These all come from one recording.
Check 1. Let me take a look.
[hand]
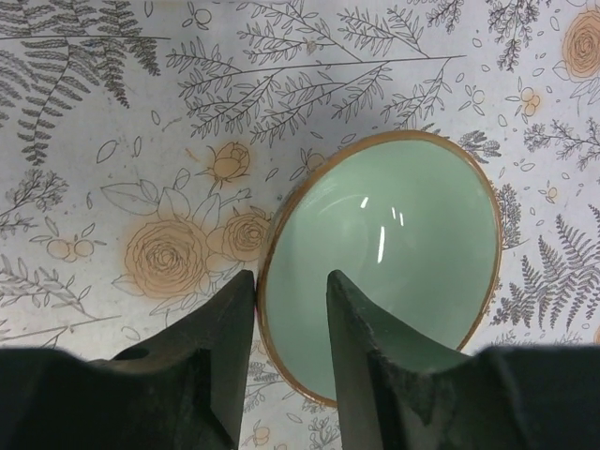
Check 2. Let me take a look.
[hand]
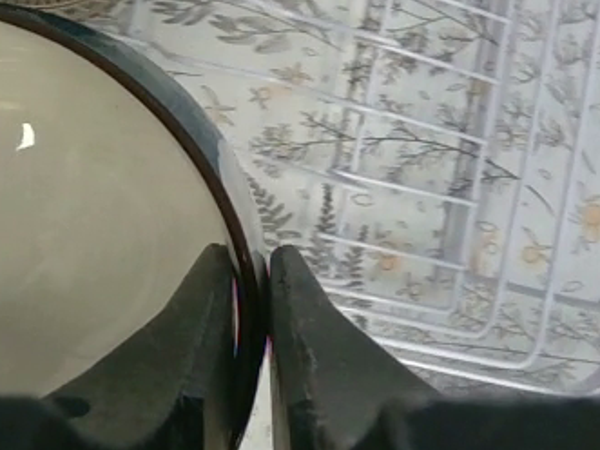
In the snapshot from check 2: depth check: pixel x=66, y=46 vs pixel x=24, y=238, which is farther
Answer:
Pixel x=24, y=238.
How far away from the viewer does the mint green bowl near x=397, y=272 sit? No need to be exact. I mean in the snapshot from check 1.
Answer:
196 millimetres.
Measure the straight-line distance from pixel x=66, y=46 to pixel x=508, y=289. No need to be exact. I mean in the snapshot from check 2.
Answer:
319 millimetres.
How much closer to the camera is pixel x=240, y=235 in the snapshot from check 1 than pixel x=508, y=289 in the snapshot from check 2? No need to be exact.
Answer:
194 millimetres.
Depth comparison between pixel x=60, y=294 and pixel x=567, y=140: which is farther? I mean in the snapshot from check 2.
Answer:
Pixel x=567, y=140.
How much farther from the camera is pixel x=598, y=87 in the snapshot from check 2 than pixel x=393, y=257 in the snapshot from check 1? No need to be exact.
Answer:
221 millimetres.
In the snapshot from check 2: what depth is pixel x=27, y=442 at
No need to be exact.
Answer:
33 millimetres.
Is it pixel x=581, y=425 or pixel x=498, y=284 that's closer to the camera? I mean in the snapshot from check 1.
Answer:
Pixel x=581, y=425.
